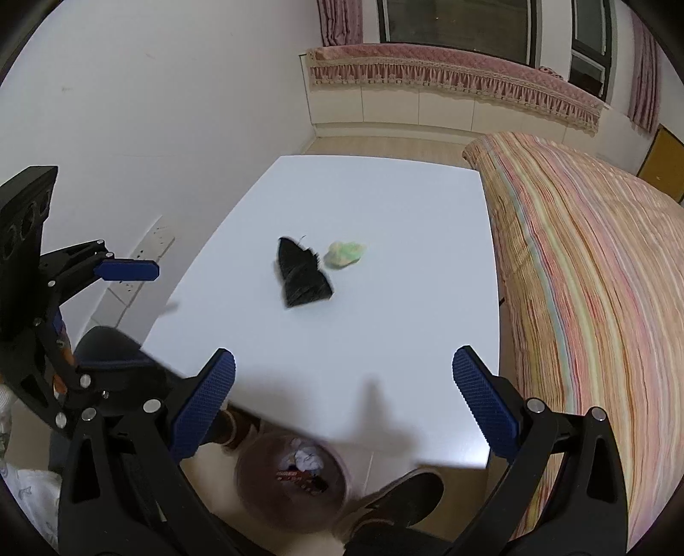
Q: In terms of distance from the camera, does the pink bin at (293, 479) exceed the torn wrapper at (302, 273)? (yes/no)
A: Yes
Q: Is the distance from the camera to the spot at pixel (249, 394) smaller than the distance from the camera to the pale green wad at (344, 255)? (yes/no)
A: Yes
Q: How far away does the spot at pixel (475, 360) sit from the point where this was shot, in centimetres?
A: Depth: 9.2 cm.
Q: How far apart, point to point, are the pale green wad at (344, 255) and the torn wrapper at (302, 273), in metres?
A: roughly 0.048 m
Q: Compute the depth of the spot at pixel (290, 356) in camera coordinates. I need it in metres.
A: Approximately 0.210 m.
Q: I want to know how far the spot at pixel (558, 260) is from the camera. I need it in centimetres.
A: Around 34.7 cm.
